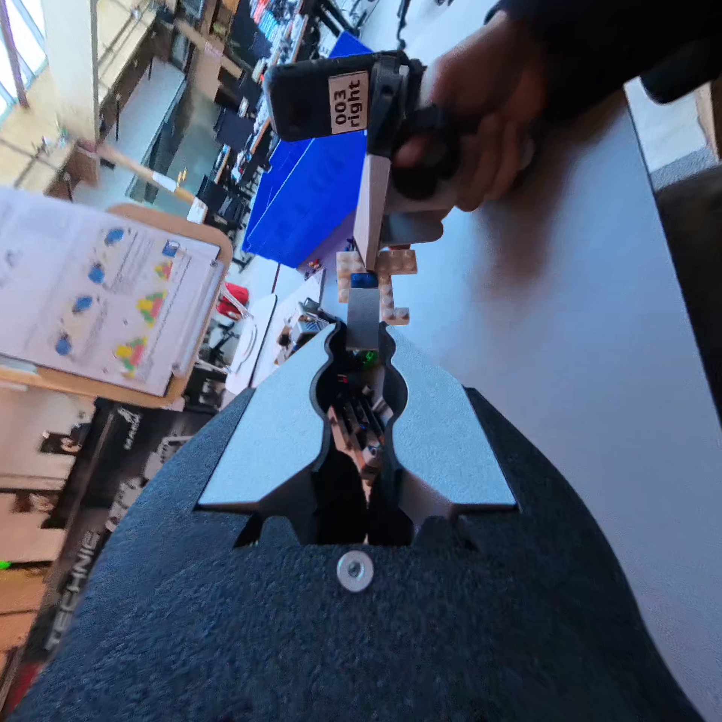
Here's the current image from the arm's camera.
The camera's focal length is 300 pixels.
> In the actual world, the spot at pixel column 227, row 304 is how far from the spot at pixel column 241, row 178? Write numbers in words.
one hundred seventy-six centimetres
> From this vantage point, how far off is the spot at pixel column 155, row 351? Write numbers in words.
fifty-one centimetres
> I need to know: is the spot at pixel column 676, row 241 over 20 centimetres from the camera?
yes
> Give the depth of the spot at pixel column 286, row 193 relative to the camera. Write numbers in words.
forty-three centimetres
